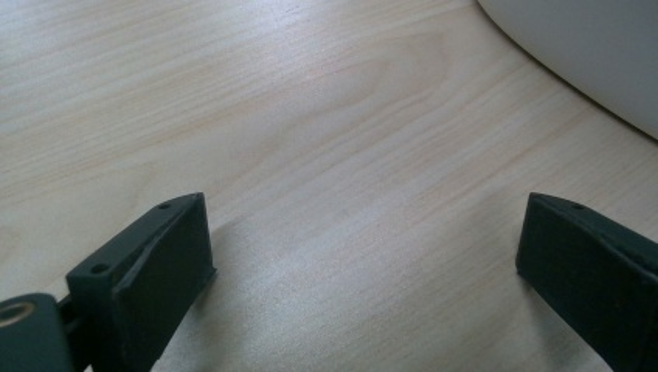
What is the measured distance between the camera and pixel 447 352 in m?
0.091

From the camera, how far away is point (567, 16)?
12.2 cm

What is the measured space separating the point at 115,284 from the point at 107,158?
8.0 centimetres

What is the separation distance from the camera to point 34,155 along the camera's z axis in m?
0.119

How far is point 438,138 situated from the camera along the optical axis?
0.123 metres

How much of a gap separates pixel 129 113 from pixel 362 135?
89 mm

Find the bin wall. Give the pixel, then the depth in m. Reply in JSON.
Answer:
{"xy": [590, 53], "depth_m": 0.121}

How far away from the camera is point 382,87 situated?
0.438ft

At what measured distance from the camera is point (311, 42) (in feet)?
0.477

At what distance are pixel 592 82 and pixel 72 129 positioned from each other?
0.195 meters

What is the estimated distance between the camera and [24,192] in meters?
0.112

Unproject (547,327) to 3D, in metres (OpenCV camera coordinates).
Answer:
(0.061, 0.040, 0.093)

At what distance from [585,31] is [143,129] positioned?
0.537ft

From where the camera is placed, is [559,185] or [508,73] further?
[508,73]

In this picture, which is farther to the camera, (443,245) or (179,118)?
(179,118)

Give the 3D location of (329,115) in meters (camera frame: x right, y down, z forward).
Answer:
(0.000, -0.027, 0.127)

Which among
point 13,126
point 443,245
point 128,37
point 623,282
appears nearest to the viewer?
point 623,282

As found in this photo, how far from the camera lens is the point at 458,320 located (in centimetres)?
9.4
